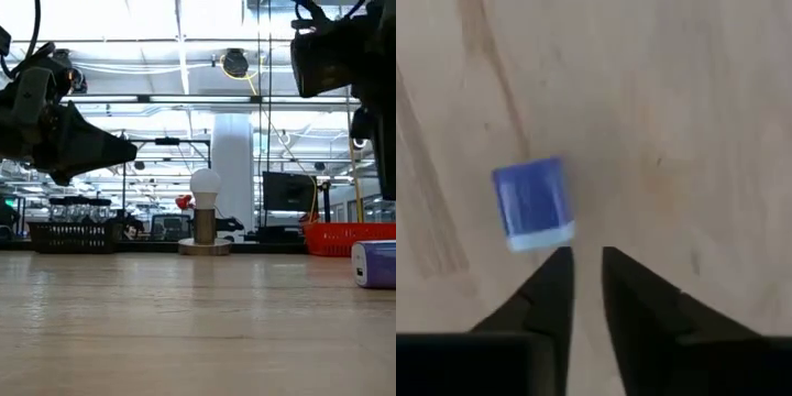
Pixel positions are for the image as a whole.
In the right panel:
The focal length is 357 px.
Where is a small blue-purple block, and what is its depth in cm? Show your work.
Location: (534, 204)
Edge pixels: (525, 162), (543, 248)
Size in pixels = √((543 - 525)² + (248 - 162)²) = 88 px
Physical size ≈ 3.3 cm
Depth = focal length · physical size / size in pixels = 357 · 3.3 / 88 = 13.4 cm
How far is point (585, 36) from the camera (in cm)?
15.0
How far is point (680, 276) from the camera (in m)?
0.164
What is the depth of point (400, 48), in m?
0.161
